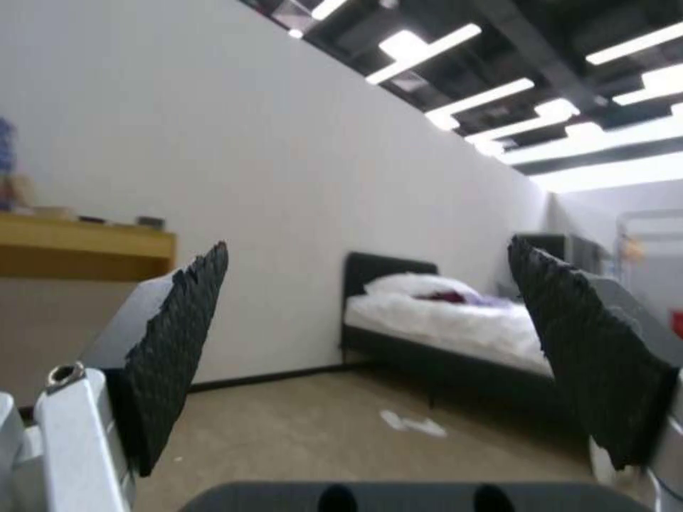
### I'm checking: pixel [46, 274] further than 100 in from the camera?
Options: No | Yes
No

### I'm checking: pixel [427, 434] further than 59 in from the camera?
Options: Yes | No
Yes

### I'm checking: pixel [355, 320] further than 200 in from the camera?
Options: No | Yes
No

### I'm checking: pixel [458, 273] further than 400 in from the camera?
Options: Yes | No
No

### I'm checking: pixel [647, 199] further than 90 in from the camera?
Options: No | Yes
Yes

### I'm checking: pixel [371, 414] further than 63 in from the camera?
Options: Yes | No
Yes

